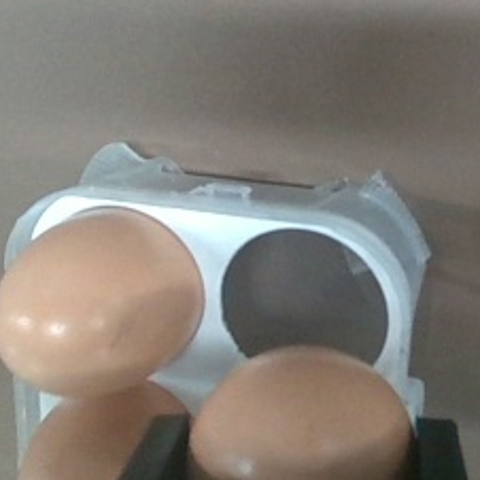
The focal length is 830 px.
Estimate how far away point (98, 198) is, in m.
0.197
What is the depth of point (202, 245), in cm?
19.6
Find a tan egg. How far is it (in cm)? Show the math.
Location: (98, 302)
Edge pixels: (6, 364), (183, 247)
Apparent size = sqrt((183 - 6)**2 + (364 - 247)**2) = 212 px
Real size ~ 4.6 cm
Depth = focal length * real size / apparent size = 830 * 4.6 / 212 = 18.0 cm
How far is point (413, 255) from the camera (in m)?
0.207
